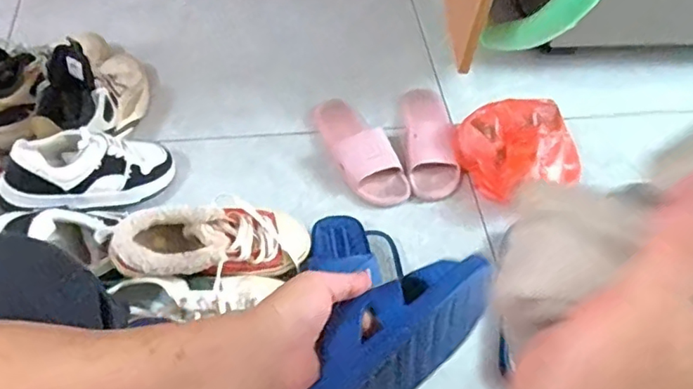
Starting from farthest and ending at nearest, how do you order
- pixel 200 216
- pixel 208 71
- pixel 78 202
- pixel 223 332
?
pixel 208 71
pixel 78 202
pixel 200 216
pixel 223 332

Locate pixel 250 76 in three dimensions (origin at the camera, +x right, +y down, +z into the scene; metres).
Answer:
(-0.183, -0.226, 1.062)

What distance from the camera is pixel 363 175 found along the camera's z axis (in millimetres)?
904

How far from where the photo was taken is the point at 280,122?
0.993 meters

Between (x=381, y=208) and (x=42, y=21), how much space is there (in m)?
0.846

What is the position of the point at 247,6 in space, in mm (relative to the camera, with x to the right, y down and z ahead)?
(-210, -398, 1180)

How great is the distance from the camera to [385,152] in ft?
2.953

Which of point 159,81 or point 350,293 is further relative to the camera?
point 159,81

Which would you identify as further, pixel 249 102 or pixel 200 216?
pixel 249 102

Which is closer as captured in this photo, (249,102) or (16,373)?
(16,373)

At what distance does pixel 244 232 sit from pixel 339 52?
594 mm

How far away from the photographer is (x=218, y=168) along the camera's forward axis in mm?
924

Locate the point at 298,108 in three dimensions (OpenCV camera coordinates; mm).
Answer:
(-88, -157, 1020)

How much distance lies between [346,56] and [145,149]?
45.9 cm

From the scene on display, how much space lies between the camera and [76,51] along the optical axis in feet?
2.751

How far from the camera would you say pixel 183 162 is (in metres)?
0.922

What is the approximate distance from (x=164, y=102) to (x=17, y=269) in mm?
693

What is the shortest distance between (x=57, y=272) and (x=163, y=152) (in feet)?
1.814

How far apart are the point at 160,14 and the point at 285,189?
526 millimetres

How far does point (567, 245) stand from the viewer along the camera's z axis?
8.50 inches

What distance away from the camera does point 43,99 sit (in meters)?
0.880

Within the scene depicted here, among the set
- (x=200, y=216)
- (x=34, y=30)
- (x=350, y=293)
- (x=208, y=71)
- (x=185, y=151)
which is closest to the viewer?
(x=350, y=293)

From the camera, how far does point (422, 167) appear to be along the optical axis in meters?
0.938
